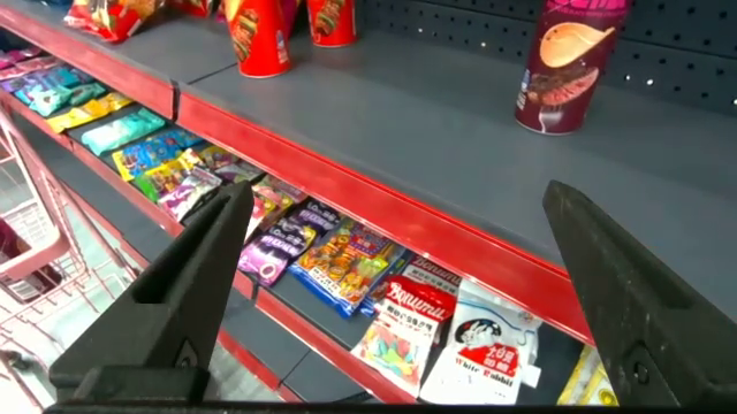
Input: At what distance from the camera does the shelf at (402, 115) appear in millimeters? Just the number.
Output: 392
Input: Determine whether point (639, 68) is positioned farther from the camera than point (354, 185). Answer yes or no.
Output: yes
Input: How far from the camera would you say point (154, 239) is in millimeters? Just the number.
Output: 1365
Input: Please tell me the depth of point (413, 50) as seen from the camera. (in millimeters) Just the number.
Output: 530
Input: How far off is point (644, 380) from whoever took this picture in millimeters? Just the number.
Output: 79
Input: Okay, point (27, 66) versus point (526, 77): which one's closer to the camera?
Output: point (526, 77)
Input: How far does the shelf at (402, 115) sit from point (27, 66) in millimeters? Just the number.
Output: 1864
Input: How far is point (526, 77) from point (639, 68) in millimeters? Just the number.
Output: 170
